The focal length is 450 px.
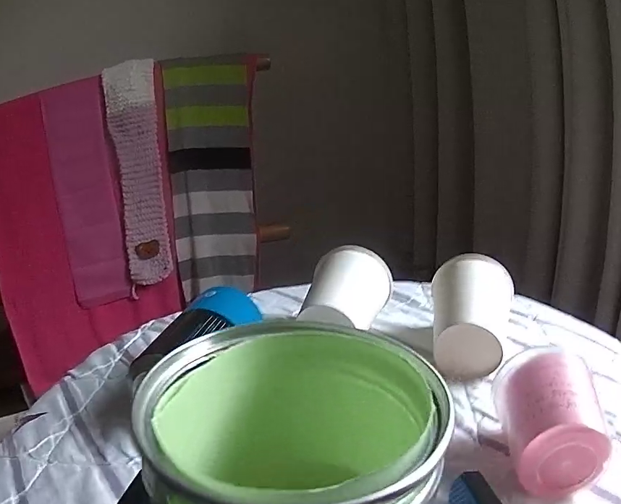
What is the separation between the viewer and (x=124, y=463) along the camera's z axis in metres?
0.23

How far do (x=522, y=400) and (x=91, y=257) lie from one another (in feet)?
3.23

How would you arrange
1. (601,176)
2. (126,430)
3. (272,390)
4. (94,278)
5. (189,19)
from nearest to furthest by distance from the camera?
(272,390) < (126,430) < (601,176) < (94,278) < (189,19)

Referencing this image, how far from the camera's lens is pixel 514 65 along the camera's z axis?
0.86 metres

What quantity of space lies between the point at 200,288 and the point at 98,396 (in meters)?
0.75

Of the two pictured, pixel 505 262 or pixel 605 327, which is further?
pixel 505 262

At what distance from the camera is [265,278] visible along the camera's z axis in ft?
4.64

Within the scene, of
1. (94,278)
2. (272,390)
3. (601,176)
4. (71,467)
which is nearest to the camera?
(272,390)

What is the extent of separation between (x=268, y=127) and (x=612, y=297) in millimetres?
1051

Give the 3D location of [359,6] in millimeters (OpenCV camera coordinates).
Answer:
(161, -851, 1350)

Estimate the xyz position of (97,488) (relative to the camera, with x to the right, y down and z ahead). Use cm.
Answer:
(-12.6, 13.0, 21.0)

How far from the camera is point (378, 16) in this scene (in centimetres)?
137.8

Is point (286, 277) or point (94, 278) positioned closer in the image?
point (94, 278)

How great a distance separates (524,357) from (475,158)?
89.4cm

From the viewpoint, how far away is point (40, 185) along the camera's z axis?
0.91 metres

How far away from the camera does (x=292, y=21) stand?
1.30 metres

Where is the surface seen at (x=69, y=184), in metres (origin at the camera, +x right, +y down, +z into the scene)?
(-0.553, -0.188, 0.933)

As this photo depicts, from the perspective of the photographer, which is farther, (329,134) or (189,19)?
(329,134)

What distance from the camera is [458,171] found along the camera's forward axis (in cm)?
108.9

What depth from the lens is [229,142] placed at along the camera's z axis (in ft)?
3.43

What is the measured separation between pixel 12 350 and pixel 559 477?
1365mm

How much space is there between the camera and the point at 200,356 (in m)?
0.11

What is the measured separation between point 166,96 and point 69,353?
2.168ft
